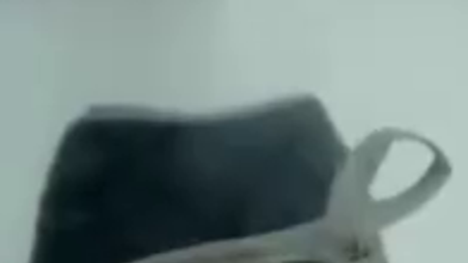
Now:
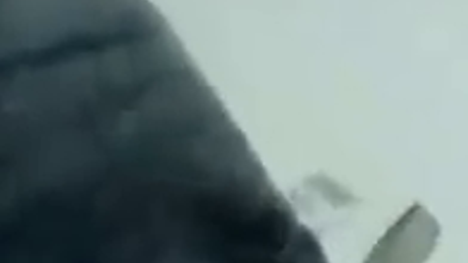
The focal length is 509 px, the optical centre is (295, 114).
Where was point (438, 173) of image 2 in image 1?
out of view
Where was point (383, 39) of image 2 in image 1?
out of view
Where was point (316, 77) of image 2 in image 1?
out of view
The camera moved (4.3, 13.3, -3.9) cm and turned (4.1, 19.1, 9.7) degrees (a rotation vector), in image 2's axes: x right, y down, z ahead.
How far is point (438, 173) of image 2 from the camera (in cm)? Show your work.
In image 1: out of view, so can't triangulate
Depth: about 24.2 cm
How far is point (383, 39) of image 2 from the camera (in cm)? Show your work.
In image 1: out of view, so can't triangulate
Depth: about 35.5 cm
